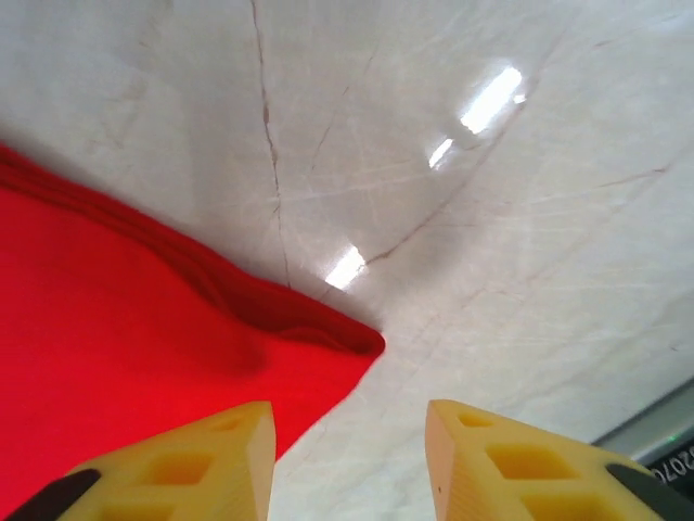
**Question:** If you stood beside the camera facing the same way as the lens, which side is the bright glare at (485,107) on, right or left?
**Answer:** right

**Question:** Is the left half of the image free of the bright glare?
**Answer:** yes

